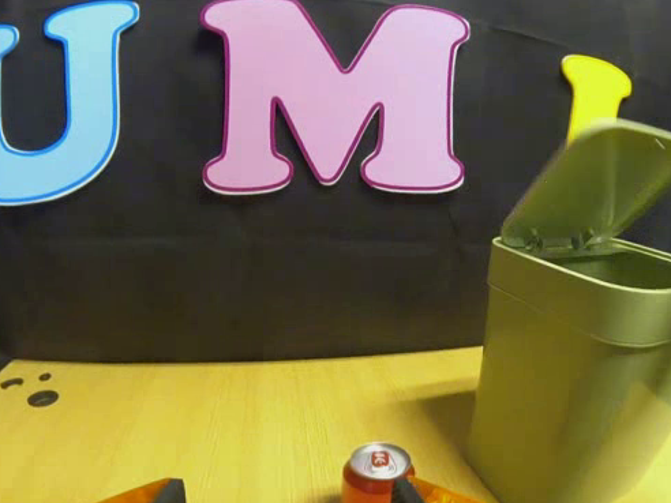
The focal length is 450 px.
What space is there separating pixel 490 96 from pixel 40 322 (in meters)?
0.818

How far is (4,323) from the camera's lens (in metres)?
0.577

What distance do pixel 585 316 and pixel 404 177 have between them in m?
0.387

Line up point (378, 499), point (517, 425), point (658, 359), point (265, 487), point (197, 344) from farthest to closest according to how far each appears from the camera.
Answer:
point (197, 344) → point (265, 487) → point (517, 425) → point (378, 499) → point (658, 359)

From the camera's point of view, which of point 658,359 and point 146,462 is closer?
point 658,359

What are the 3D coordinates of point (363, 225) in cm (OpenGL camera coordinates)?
(4.1, 4.3, -62.8)

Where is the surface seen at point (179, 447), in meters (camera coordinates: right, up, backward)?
(-0.190, -0.275, -0.465)

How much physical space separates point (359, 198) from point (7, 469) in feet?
2.067

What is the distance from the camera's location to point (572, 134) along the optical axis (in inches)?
24.42

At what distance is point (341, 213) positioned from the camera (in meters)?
0.618

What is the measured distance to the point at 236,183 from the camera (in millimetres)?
575

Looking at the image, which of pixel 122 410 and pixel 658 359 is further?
pixel 122 410

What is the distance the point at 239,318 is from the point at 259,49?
44.8cm

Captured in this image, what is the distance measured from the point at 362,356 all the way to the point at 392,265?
0.649 feet

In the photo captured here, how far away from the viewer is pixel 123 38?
482 mm

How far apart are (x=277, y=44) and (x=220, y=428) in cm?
58.7

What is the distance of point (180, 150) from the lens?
0.548 meters

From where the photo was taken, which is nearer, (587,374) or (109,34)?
(587,374)

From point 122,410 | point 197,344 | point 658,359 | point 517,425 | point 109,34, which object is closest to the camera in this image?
point 658,359

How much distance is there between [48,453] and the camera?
0.408 m

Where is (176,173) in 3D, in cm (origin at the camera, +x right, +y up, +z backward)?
(-21.2, 12.4, -55.7)

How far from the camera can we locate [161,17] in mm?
483

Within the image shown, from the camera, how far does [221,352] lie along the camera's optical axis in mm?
670
